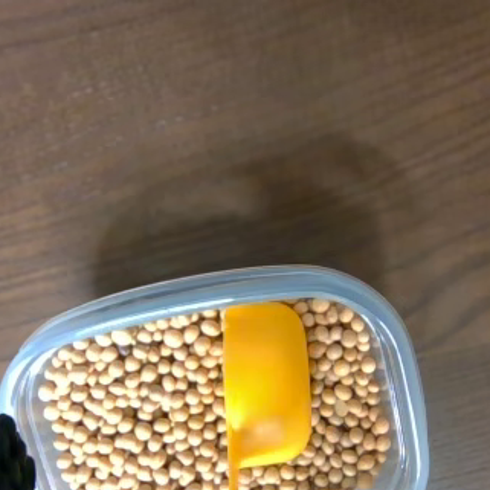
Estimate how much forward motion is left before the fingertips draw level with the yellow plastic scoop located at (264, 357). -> It's 8.3 centimeters.
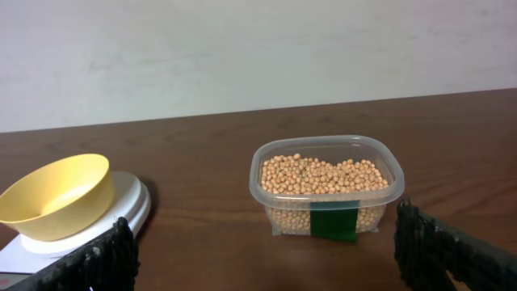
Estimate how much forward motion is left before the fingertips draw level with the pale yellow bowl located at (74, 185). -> It's 22.0 centimeters.
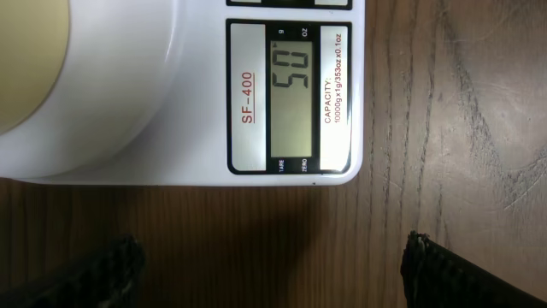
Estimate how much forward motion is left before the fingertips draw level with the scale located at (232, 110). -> It's 4.9 centimeters.
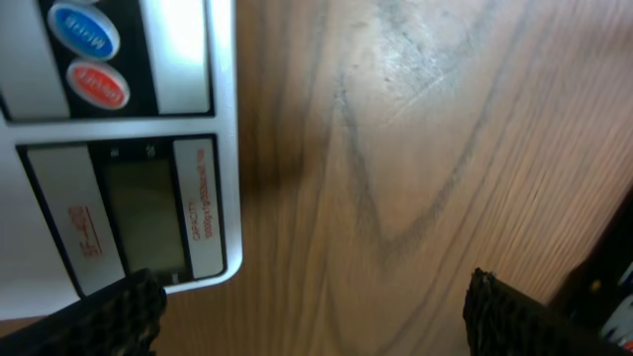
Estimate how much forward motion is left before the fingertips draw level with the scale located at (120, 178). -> It's 2.5 centimeters.
